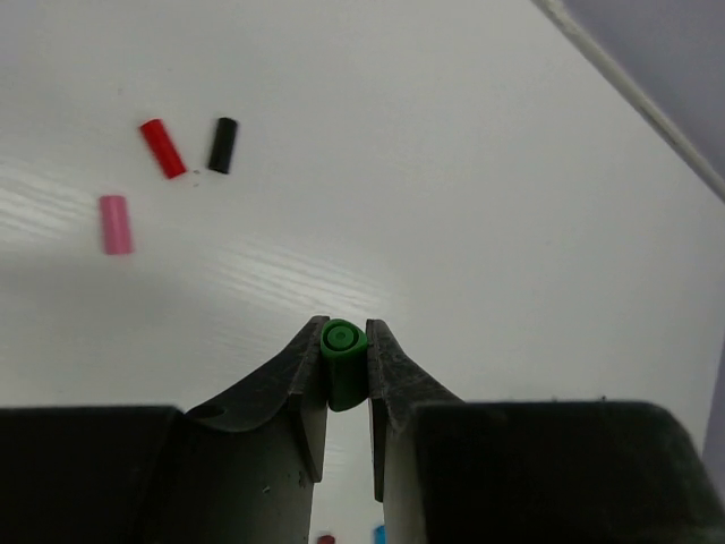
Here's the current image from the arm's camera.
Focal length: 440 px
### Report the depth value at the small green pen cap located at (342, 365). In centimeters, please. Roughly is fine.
12 cm

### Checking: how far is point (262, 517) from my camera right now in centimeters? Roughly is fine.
6 cm

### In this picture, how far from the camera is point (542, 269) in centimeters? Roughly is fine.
42 cm

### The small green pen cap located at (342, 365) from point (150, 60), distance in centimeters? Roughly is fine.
21 cm

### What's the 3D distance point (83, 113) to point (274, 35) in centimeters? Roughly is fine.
12 cm

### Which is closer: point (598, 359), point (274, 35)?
point (274, 35)

